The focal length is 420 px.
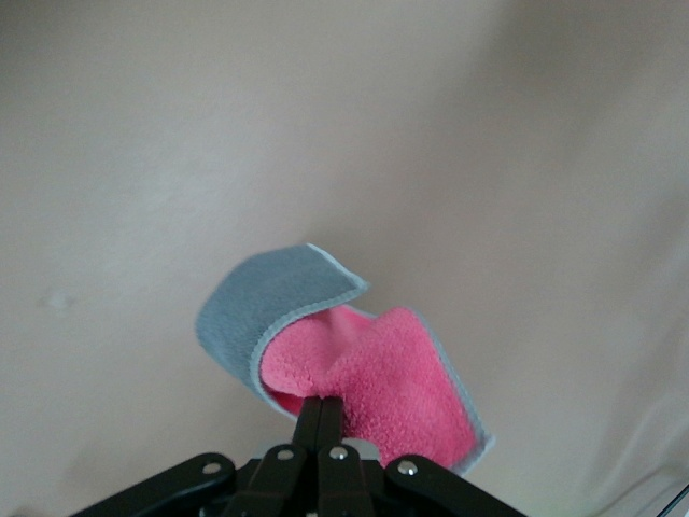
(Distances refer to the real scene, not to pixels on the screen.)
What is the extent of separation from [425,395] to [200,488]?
0.09m

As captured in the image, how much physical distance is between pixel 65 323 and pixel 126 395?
0.10 metres

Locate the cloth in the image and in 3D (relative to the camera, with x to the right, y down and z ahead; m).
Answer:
[371,372], at (0.009, 0.041, 0.158)

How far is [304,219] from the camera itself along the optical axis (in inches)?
19.01

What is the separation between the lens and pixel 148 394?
0.45 metres

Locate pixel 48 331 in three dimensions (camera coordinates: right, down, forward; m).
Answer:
(-0.308, 0.070, 0.426)

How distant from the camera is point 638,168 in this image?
1.907ft

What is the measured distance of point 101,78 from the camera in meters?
0.42

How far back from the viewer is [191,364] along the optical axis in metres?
0.46

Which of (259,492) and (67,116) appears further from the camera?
(67,116)

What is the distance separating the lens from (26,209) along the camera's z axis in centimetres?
41.5

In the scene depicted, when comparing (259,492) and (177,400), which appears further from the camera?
(177,400)

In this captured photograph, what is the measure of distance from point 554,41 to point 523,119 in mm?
97

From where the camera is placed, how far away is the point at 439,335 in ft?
1.75

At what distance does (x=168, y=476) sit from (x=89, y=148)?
0.42m

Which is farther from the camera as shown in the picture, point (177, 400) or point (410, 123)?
point (410, 123)

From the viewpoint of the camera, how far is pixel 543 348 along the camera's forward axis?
57.0 centimetres

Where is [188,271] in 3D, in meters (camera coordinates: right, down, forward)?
(-0.174, 0.010, 0.456)
